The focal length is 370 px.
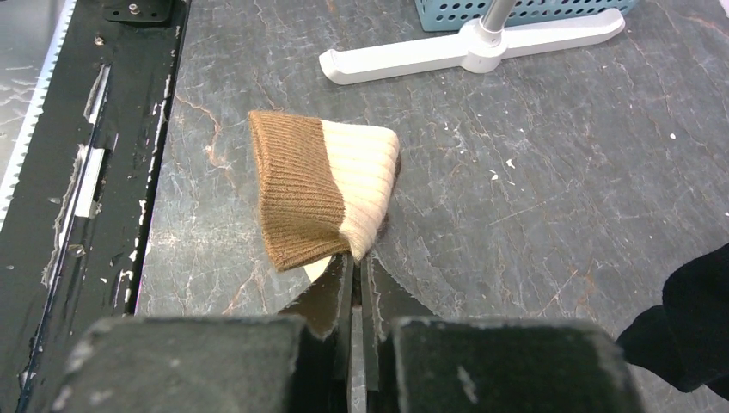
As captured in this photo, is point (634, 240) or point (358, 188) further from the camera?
point (634, 240)

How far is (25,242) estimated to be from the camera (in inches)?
12.39

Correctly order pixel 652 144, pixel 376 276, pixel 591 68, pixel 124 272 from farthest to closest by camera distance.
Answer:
pixel 591 68
pixel 652 144
pixel 124 272
pixel 376 276

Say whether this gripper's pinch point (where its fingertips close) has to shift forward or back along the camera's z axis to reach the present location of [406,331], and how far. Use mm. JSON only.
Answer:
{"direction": "back", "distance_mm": 116}

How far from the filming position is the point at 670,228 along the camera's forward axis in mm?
374

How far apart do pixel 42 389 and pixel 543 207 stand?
453mm

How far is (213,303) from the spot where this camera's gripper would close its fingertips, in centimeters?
21.5

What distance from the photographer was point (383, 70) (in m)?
0.401

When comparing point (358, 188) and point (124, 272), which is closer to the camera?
point (358, 188)

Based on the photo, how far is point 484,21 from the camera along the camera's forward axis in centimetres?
39.0

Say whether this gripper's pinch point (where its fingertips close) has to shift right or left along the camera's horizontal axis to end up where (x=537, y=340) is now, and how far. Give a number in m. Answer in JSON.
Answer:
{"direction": "right", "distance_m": 0.017}

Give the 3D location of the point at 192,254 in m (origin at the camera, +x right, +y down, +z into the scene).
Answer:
(-0.149, 0.041, 0.326)

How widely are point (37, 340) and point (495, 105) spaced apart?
0.475m

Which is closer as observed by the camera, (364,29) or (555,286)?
(555,286)

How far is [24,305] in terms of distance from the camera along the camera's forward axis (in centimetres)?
29.7

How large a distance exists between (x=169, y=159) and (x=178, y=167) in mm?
12

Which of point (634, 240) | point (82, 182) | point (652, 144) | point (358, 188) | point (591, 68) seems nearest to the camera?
point (358, 188)

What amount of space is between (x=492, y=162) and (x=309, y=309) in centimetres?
34.5

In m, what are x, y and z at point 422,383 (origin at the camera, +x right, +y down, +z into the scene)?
(0.005, 0.015, 0.031)

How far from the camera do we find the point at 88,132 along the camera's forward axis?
358 millimetres

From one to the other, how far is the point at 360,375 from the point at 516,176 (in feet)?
1.117

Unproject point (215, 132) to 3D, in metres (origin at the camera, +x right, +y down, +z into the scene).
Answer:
(-0.148, -0.076, 0.373)

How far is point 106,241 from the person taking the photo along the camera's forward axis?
12.74 inches

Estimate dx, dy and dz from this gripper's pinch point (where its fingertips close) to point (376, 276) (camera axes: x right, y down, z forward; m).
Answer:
(0.005, 0.003, -0.045)

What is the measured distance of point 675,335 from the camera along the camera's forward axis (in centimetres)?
16.0

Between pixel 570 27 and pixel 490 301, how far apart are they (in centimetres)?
34.7

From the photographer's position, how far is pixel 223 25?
1.394 feet
